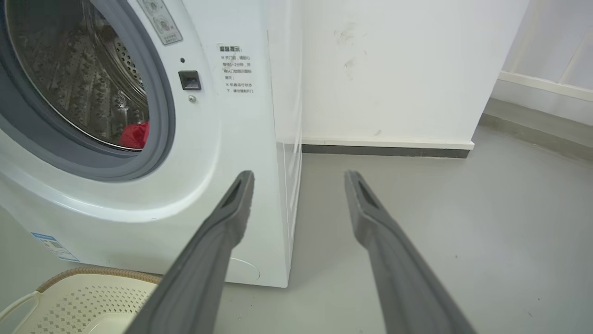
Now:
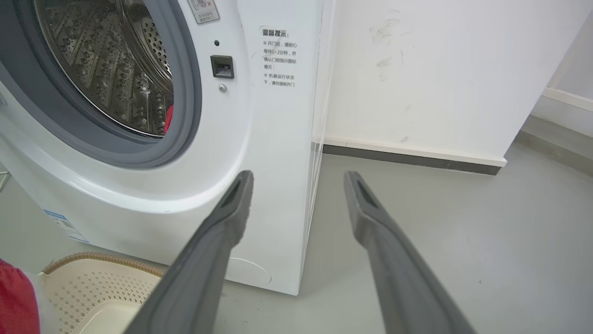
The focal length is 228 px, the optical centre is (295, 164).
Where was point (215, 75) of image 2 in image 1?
[184, 88]
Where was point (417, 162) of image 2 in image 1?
[392, 153]
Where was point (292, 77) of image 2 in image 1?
[250, 84]
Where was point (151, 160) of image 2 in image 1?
[133, 172]
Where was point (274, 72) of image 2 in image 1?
[234, 81]
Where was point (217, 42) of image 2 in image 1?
[182, 60]
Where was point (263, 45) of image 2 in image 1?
[221, 59]
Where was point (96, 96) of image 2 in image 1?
[75, 117]
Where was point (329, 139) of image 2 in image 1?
[307, 139]
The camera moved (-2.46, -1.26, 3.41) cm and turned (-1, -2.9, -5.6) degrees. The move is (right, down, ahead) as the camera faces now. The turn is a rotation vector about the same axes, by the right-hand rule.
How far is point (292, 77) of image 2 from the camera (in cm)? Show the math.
Match in image 1: (250, 84)
Lens distortion: small
Corrected for the turn = (250, 84) rotated by (1, 2.9, 5.6) degrees = (270, 77)
Shift in x = 270 - 292 = -22 px
Pixels from centre = 270 - 295 = -25 px
Depth = (focal length × move right - pixels from centre × move ahead) / shift = (228 × (-2.46) - (-25) × 3.41) / (-22) = (-560.88 - (-85.25)) / (-22) = -475.63 / (-22) = 21.6 cm
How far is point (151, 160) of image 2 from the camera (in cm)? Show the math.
Match in image 1: (133, 172)
Lens distortion: small
Corrected for the turn = (133, 172) rotated by (1, 2.9, 5.6) degrees = (150, 153)
Shift in y = 153 - 160 = -7 px, too small to triangulate
Estimated depth ≈ 34.5 cm
